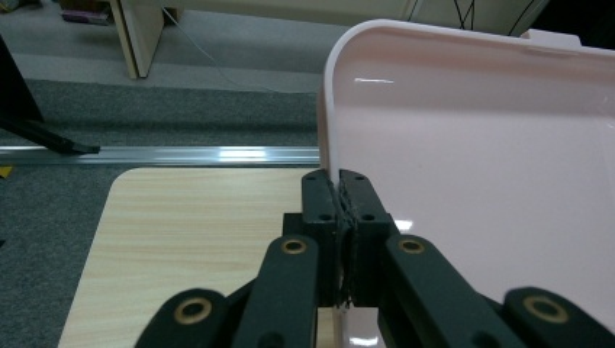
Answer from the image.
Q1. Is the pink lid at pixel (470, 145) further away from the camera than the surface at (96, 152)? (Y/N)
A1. N

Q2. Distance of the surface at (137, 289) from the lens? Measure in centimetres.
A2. 24.6 centimetres

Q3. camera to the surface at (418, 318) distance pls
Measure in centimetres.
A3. 5.5 centimetres

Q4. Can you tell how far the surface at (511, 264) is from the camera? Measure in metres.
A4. 0.178 metres

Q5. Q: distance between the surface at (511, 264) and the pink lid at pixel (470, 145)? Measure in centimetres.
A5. 7.2 centimetres

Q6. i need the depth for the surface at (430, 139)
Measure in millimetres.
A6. 187 millimetres

